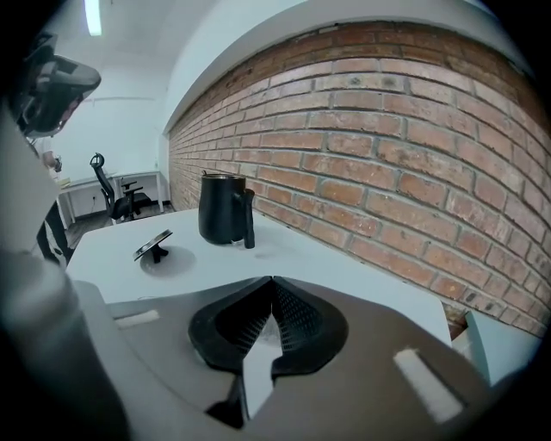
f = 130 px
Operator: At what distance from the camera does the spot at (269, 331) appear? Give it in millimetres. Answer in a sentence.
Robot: The spot at (269, 331) appears at a camera distance of 144 millimetres.
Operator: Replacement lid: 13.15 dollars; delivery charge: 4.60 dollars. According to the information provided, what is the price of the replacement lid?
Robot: The replacement lid costs 13.15 dollars.
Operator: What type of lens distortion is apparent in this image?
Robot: Wide-angle fisheye distortion
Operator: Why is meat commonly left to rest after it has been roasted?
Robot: Resting allows the juices to redistribute, so that the meat remains moist when it is carved.
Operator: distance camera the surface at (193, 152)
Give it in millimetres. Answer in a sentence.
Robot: From the look of it, the surface at (193, 152) is 919 millimetres from the camera.
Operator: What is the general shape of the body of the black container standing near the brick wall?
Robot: Roughly cylindrical
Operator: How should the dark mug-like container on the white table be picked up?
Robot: It should be grasped firmly by its handle and kept upright in case it contains liquid.
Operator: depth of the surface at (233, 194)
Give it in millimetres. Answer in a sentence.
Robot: In this image, the depth of the surface at (233, 194) is roughly 259 millimetres.
